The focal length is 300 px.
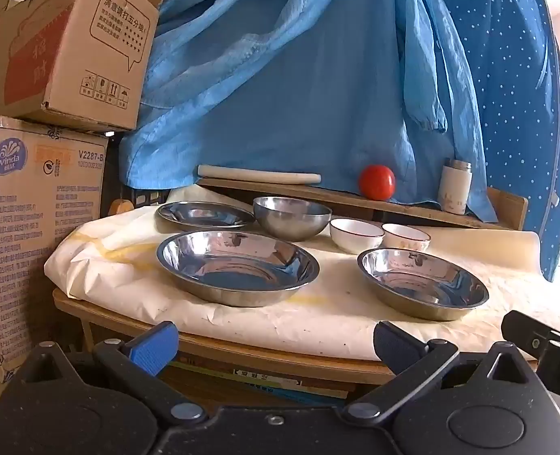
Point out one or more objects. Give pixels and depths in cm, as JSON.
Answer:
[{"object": "deep steel bowl", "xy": [291, 217], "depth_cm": 43.2}, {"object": "white flask", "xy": [455, 187], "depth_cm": 53.0}, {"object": "red tomato", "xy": [376, 182], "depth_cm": 52.7}, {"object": "rolling pin", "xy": [258, 175], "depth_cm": 55.6}, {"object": "paper-covered table", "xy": [313, 320], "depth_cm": 23.3}]

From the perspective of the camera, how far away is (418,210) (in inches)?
20.54

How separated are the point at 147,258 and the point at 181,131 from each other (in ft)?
0.925

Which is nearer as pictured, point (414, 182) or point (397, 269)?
point (397, 269)

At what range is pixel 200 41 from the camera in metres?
0.403

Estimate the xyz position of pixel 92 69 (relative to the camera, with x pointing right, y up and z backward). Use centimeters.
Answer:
(-20.2, 17.7, -24.9)

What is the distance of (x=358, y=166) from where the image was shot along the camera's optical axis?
58.1cm

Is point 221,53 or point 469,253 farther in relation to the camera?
point 469,253

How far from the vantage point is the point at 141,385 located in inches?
2.51

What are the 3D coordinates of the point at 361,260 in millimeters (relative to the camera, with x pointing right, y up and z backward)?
(92, -37, -331)

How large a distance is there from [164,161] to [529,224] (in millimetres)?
815

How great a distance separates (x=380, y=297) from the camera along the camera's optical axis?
0.291 m

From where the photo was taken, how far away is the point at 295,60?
54.1 centimetres

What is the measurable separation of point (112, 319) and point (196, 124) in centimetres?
40.2

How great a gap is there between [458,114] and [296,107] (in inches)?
13.47

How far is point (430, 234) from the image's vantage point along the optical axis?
0.536 m

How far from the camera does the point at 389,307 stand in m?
0.286

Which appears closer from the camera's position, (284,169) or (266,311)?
(266,311)
